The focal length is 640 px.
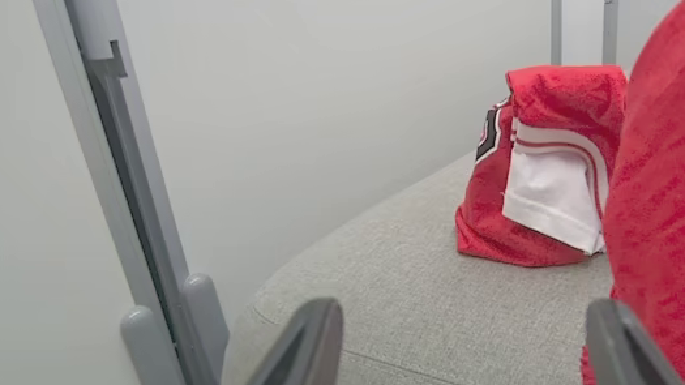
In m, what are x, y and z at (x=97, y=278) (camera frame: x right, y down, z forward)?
(-0.239, 0.088, 0.691)

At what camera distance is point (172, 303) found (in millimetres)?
772

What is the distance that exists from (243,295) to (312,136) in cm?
22.9

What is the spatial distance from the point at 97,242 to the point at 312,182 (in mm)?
304

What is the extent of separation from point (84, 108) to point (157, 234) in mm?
147

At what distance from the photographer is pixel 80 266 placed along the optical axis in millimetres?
675

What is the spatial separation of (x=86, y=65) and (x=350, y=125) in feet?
1.224

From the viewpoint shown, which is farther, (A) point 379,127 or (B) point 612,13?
(B) point 612,13

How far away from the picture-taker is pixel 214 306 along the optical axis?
794 mm

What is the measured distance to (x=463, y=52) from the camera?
3.809 feet

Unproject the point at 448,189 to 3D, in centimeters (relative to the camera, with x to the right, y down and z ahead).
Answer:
(9.7, -0.3, 58.6)

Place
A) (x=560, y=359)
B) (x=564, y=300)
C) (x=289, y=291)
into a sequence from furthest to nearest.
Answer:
(x=289, y=291) → (x=564, y=300) → (x=560, y=359)

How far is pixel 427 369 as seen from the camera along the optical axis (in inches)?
14.64

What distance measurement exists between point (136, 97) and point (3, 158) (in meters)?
0.138

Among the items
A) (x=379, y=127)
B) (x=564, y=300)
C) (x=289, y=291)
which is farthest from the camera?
(x=379, y=127)

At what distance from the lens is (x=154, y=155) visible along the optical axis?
2.377 ft

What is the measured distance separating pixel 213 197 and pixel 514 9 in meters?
0.793

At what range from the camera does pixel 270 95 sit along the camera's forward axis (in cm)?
83.6

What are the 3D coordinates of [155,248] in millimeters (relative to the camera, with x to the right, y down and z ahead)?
(-197, 63, 744)

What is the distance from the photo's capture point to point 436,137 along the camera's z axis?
113.5cm

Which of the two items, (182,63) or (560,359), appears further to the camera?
(182,63)

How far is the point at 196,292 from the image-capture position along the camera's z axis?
77.6cm
